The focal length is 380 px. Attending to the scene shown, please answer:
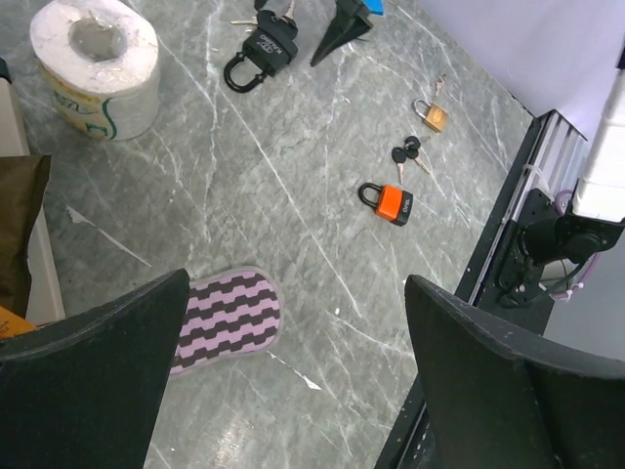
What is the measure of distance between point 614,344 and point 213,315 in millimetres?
649

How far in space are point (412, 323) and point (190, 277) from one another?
312 mm

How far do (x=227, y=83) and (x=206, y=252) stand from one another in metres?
0.213

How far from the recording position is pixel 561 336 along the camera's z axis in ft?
1.897

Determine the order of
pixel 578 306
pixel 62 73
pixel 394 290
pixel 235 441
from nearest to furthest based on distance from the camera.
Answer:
pixel 62 73
pixel 235 441
pixel 394 290
pixel 578 306

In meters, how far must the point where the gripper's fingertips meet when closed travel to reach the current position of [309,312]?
0.302

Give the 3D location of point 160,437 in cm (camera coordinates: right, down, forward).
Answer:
(-14.3, 19.0, 36.0)

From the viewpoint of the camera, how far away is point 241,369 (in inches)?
15.79

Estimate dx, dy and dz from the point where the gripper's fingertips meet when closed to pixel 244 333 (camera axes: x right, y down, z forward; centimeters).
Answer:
(-6.2, 8.1, 24.2)

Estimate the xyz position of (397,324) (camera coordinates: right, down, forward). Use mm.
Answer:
(110, 111, 483)

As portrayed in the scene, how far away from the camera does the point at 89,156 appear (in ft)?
1.291

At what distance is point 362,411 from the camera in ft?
1.441

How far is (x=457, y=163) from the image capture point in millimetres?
585

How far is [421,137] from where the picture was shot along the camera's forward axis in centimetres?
57.1

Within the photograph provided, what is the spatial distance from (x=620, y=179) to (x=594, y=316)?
0.315m

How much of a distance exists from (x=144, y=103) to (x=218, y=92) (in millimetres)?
117

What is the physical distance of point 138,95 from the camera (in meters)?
0.347

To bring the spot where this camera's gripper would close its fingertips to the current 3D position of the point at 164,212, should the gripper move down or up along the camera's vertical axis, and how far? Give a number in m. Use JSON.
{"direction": "up", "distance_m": 0.044}

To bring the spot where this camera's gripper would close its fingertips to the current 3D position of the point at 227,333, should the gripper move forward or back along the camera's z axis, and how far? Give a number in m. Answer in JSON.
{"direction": "forward", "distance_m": 0.236}

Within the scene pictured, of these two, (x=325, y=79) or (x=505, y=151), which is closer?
(x=325, y=79)

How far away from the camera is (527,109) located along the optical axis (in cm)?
73.3

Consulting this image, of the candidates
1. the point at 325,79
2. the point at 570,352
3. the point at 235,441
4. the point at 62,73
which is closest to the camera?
the point at 570,352

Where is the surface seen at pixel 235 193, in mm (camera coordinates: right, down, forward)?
(-87, -50, 443)

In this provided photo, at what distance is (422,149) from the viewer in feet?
1.854

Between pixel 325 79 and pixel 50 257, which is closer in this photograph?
pixel 50 257

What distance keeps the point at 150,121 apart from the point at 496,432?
0.432 metres

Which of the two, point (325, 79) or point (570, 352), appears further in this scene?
point (325, 79)
